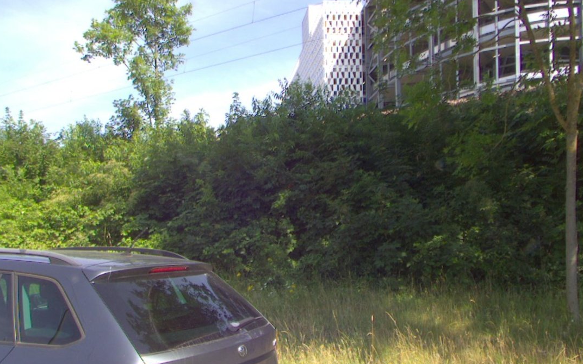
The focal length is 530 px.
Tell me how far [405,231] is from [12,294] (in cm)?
837

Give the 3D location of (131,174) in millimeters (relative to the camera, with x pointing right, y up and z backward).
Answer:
(-4179, 215, -13672)

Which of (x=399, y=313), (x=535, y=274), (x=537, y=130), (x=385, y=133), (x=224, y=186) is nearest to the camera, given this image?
(x=399, y=313)

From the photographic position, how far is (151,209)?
1333 centimetres

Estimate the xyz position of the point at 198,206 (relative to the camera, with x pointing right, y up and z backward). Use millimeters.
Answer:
(-2085, -530, -11822)

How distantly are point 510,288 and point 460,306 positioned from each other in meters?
1.35

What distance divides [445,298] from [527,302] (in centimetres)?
126

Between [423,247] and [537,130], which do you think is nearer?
[423,247]

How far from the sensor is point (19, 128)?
2275cm

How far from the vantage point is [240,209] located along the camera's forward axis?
38.5ft

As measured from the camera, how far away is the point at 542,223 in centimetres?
1029

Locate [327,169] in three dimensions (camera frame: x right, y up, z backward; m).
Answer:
(0.77, 0.24, -12.06)

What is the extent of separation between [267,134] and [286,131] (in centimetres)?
131

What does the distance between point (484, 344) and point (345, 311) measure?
2.31 m

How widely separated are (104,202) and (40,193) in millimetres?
7287

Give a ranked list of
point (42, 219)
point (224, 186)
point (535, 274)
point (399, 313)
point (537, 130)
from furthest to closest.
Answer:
point (42, 219), point (537, 130), point (224, 186), point (535, 274), point (399, 313)

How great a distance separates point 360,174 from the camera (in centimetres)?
1158

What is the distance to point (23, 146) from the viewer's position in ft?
70.5

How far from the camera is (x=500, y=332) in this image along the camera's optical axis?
7.33m

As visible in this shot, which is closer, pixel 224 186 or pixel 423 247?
pixel 423 247

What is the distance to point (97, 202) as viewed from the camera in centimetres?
1411

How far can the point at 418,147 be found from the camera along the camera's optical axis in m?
14.5
